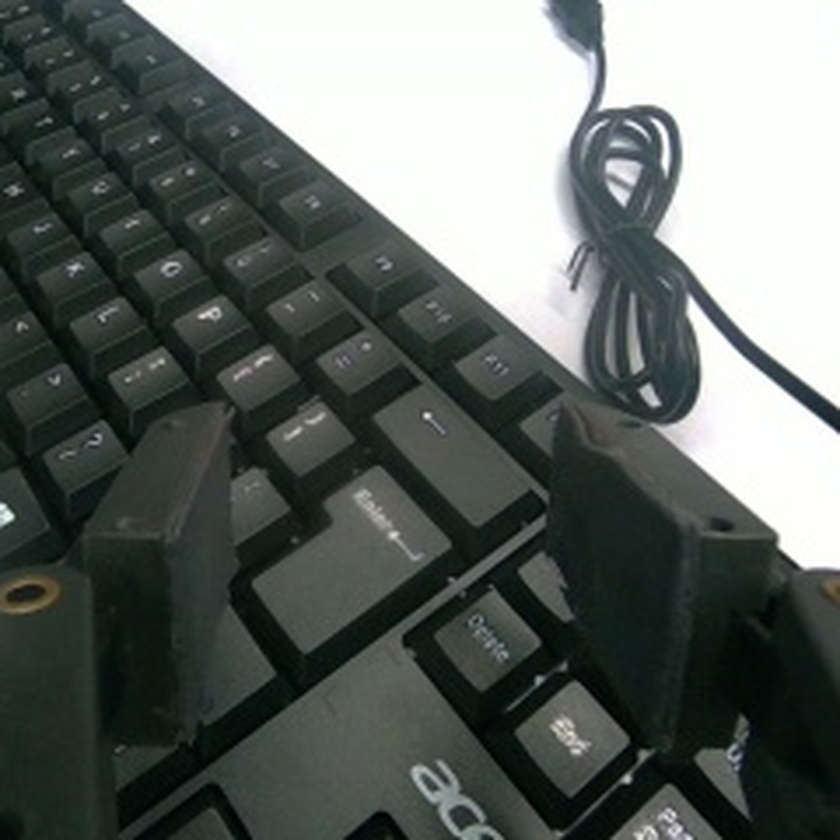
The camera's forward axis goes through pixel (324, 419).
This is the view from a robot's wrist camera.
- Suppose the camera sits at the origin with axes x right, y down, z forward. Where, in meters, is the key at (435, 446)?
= (0.022, 0.005, 0.148)
